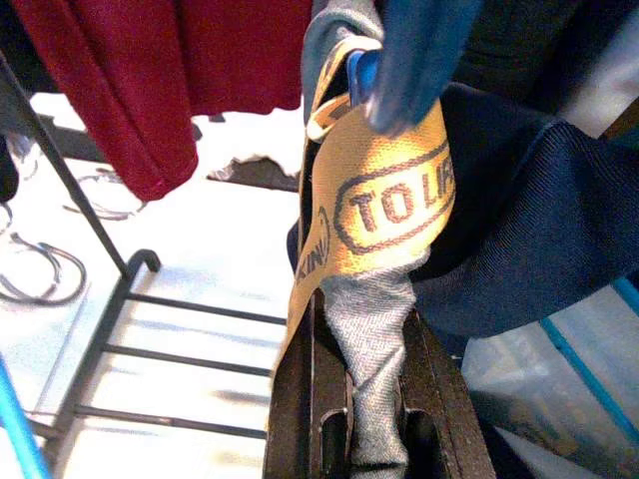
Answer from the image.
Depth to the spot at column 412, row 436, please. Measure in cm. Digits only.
6.9
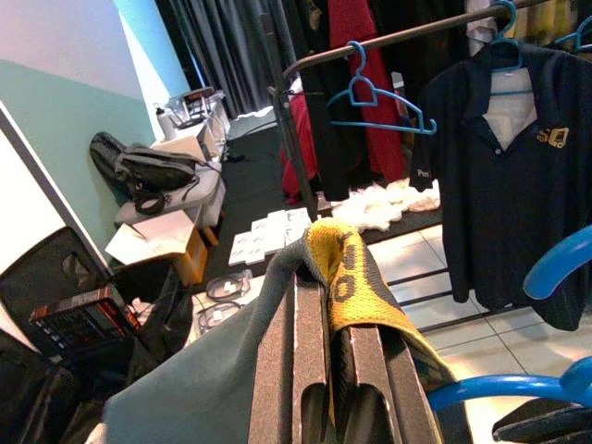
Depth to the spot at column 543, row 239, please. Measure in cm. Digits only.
84.6
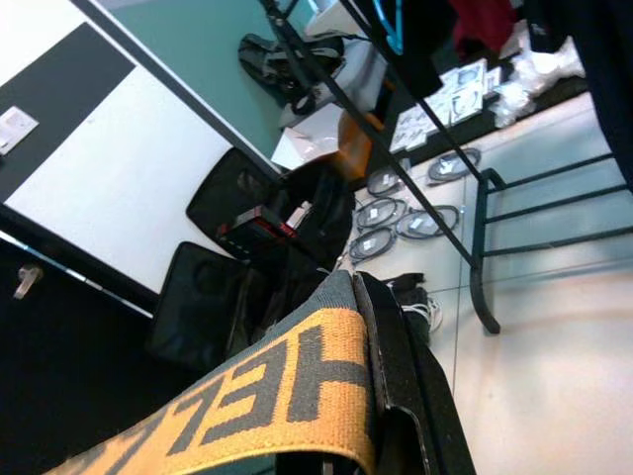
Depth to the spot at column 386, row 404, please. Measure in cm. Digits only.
6.2
